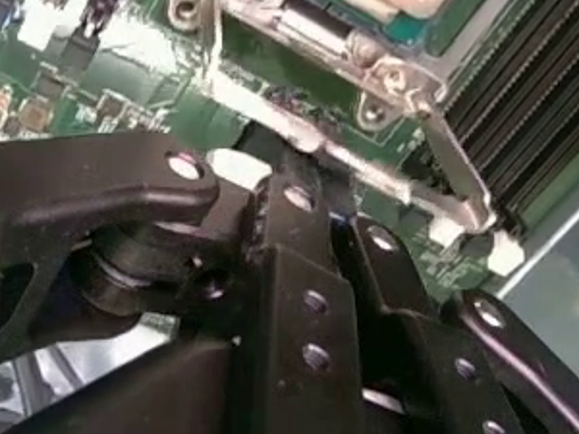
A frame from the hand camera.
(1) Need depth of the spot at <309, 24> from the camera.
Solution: 18.2 centimetres
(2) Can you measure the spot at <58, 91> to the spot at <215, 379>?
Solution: 13.0 centimetres
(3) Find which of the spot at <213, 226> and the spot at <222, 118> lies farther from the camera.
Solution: The spot at <222, 118>
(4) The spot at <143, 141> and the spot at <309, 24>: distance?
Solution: 7.7 centimetres
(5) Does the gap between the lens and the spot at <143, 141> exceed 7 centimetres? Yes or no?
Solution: Yes
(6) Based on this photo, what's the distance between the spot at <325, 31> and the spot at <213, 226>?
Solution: 8.2 centimetres
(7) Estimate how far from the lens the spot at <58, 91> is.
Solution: 19.2 centimetres
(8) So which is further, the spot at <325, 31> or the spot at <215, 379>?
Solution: The spot at <325, 31>
